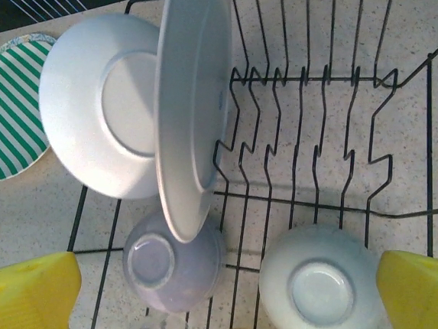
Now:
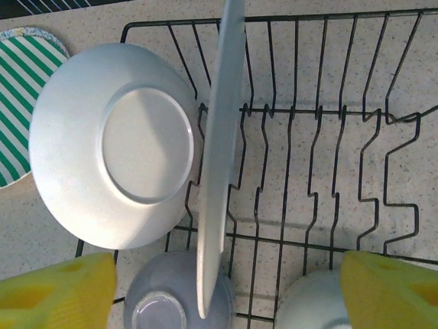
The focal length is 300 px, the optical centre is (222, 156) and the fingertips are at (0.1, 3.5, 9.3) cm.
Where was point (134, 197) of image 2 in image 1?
[132, 150]
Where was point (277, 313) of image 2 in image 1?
[262, 261]
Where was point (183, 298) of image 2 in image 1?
[172, 240]
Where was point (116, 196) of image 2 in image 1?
[116, 148]
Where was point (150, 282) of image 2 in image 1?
[146, 228]
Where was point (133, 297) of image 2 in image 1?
[130, 241]
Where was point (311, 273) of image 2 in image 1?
[296, 227]
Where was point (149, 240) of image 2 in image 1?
[147, 193]
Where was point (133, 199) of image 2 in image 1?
[131, 151]
